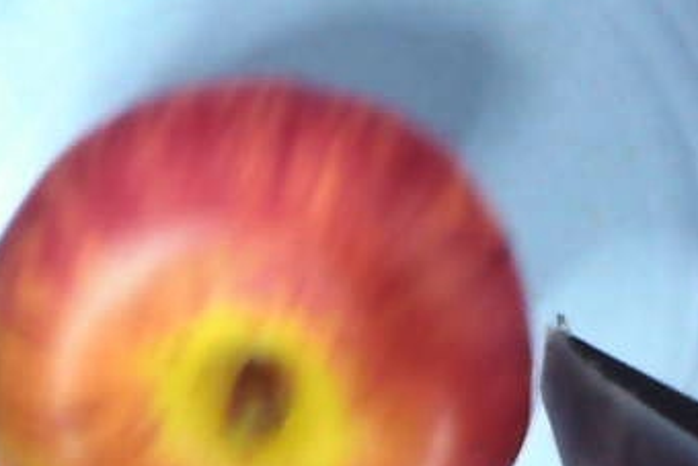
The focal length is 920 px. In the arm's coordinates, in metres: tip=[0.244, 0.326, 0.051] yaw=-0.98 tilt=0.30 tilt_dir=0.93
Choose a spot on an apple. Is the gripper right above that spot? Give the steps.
Apple: pixel (253, 333)
Spot straight below the gripper: (235, 354)
Error right in the image ~ 0.005 m
Error up in the image ~ 0.009 m
Image right, in the arm's axes = (cos(yaw), sin(yaw)) = (cos(-0.98), sin(-0.98)) = (0.557, -0.830)
Image up, in the arm's axes = (-sin(yaw), cos(yaw)) = (0.830, 0.557)
Move = error right * image right + error up * image up = 0.005 * (0.557, -0.830) + 0.009 * (0.830, 0.557) = (0.010, 0.001) m
Goal = tip + move = (0.244, 0.326) + (0.010, 0.001) = (0.254, 0.327) m
Length of the move = sqrt(0.010**2 + 0.001**2) = 0.010 m
Lined up (within 0.02 m)? 0.010 < 0.02, so yes
